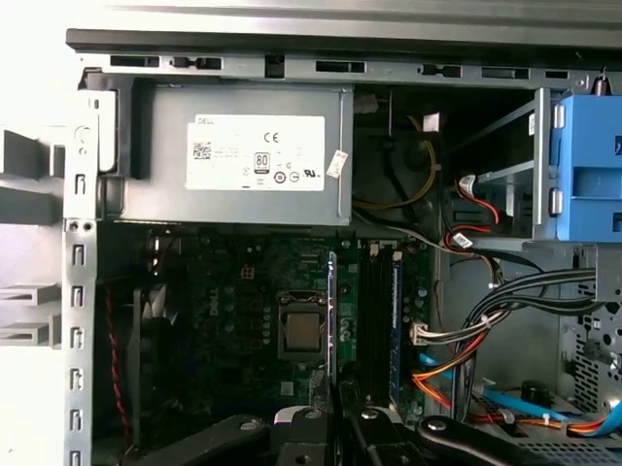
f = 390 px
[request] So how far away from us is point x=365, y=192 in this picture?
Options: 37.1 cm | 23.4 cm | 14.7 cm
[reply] 37.1 cm
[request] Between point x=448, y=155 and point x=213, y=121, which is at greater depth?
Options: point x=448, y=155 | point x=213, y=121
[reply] point x=448, y=155
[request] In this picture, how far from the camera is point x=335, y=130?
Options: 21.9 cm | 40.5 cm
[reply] 21.9 cm
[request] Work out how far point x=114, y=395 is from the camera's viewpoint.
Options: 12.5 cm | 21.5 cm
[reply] 21.5 cm
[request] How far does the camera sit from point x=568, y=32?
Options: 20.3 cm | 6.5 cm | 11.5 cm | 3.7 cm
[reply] 20.3 cm
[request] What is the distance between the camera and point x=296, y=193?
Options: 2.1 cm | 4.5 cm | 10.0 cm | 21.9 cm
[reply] 21.9 cm
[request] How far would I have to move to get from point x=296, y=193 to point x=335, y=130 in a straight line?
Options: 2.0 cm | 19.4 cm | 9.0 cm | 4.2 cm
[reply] 4.2 cm
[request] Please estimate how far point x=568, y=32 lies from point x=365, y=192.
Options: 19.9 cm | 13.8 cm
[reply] 19.9 cm
